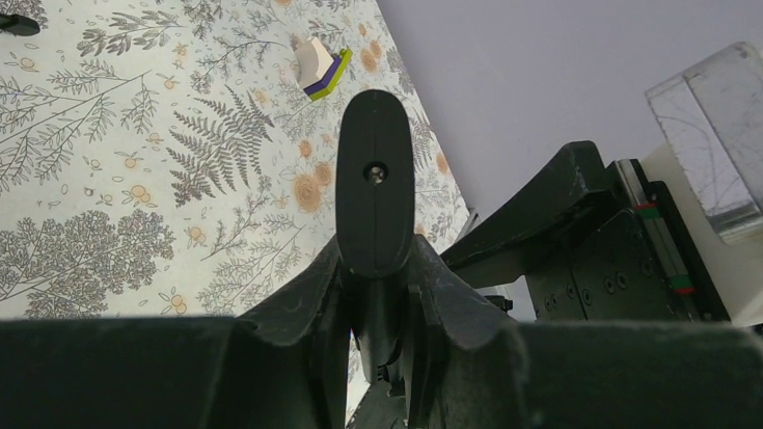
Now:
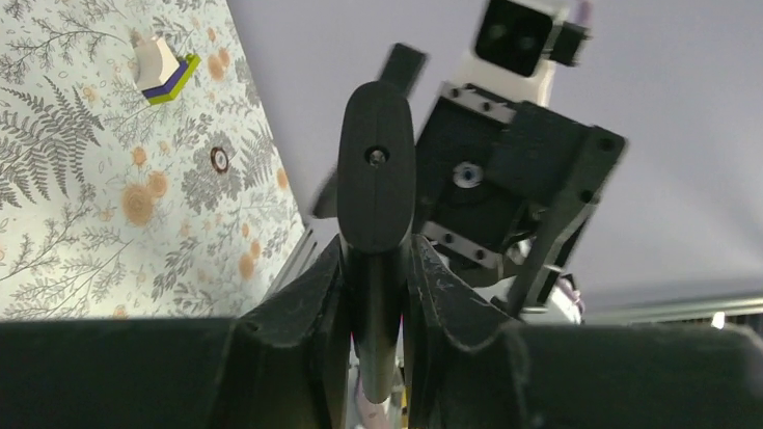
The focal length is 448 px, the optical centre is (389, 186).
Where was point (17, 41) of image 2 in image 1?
[203, 57]
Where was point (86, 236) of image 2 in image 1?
[266, 222]
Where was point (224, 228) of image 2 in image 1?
hidden
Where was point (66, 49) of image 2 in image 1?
[240, 59]
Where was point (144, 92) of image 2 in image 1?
[305, 90]
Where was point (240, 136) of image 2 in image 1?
hidden
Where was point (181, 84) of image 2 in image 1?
[336, 78]
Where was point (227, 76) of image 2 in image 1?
[380, 67]
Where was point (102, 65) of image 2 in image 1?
[269, 70]
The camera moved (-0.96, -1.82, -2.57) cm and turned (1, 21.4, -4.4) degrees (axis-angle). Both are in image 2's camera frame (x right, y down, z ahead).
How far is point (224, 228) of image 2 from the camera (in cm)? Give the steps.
Match in image 1: hidden, so can't triangulate
Depth ≈ 63.1 cm
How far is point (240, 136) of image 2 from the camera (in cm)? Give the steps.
Match in image 1: hidden, so can't triangulate
Depth ≈ 71.6 cm
